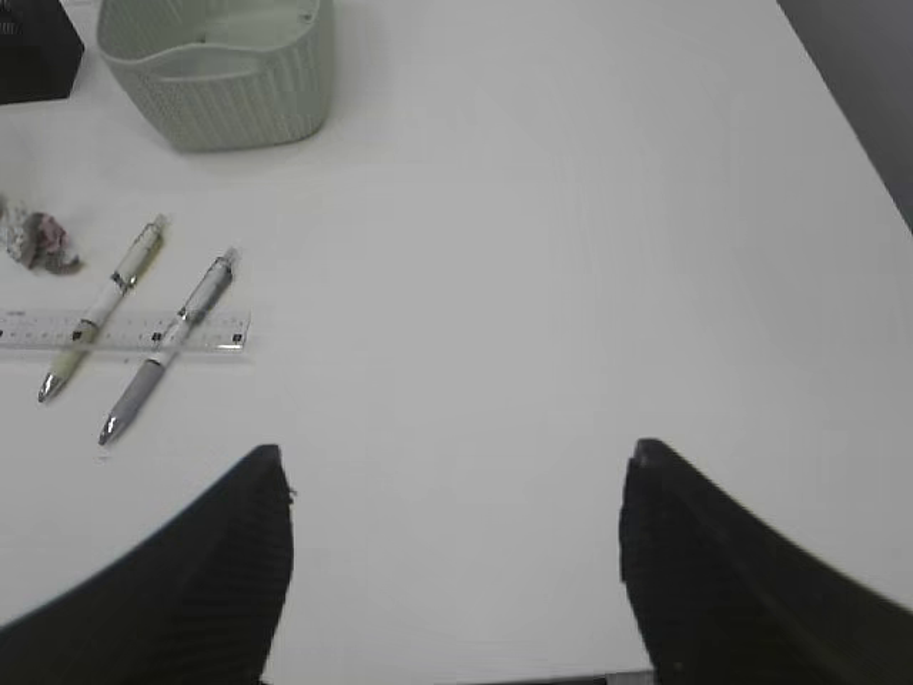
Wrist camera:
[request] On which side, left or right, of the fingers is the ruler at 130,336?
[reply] Left.
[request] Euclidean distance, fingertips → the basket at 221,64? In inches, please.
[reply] 16.8 in.
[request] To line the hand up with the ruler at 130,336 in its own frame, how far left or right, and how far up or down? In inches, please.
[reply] Left 7.6 in and down 4.6 in.
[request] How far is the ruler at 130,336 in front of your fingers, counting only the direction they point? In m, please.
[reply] 0.295 m.
